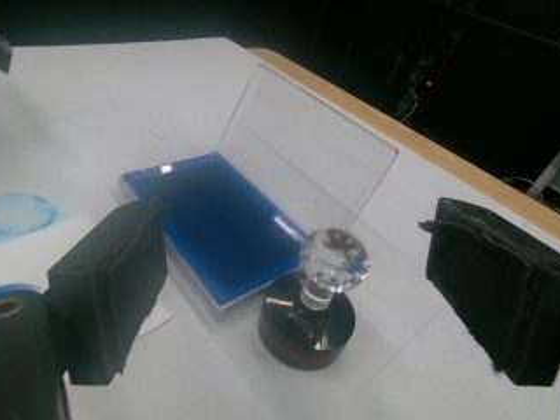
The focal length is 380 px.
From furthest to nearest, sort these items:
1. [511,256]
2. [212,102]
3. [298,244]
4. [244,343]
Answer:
[212,102], [298,244], [244,343], [511,256]

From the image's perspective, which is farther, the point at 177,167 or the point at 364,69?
the point at 364,69

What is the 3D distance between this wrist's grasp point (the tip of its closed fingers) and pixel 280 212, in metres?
0.172

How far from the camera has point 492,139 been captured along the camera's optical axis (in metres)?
1.672

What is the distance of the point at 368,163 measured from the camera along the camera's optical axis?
250mm

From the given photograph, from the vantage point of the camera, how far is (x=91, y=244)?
7.1 cm

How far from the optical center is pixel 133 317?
0.077 meters

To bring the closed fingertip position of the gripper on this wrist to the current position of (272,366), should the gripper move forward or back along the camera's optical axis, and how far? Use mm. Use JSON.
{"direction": "forward", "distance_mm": 93}

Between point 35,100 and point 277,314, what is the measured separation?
324 mm

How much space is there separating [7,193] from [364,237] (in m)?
0.267

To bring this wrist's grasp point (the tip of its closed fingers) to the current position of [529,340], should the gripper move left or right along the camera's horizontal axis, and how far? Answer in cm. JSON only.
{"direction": "right", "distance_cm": 4.0}

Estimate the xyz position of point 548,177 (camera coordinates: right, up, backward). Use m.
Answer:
(1.010, 0.122, -1.457)

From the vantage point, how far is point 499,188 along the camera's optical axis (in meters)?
0.463

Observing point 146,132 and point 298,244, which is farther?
point 146,132

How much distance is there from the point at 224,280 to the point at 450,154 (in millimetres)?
404

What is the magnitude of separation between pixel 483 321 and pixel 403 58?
6.206 feet

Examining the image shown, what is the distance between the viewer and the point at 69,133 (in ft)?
1.083

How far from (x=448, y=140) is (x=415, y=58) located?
0.425 meters

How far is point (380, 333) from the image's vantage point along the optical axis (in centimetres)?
23.9

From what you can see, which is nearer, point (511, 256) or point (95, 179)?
point (511, 256)

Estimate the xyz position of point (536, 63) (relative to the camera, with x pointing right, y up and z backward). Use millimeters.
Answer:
(989, 565, -1492)

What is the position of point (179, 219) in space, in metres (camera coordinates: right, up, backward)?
(-0.069, -0.007, -0.258)

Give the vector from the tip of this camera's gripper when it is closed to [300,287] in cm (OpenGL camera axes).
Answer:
(0.6, -3.8, -10.5)

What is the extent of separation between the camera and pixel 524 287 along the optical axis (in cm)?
6.9

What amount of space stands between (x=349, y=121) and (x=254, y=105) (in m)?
0.086

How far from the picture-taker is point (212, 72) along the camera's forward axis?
1.665 feet

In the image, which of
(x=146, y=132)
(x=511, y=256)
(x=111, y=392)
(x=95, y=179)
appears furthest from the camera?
(x=146, y=132)
